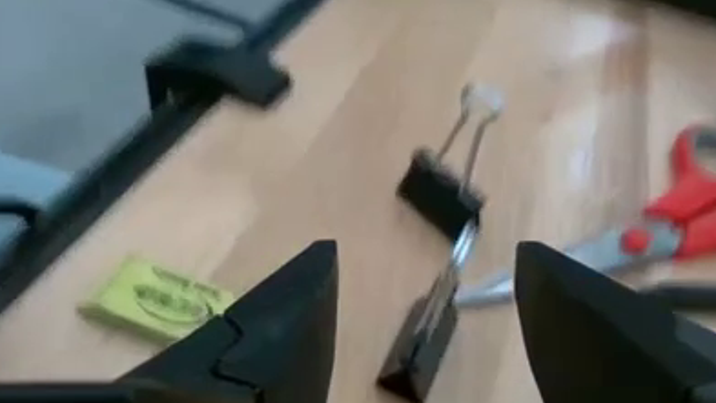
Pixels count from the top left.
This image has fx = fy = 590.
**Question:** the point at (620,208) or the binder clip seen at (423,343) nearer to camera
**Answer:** binder clip seen at (423,343)

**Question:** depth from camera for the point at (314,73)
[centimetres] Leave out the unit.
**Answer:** 27.6

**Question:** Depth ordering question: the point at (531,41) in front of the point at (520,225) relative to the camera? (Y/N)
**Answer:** N

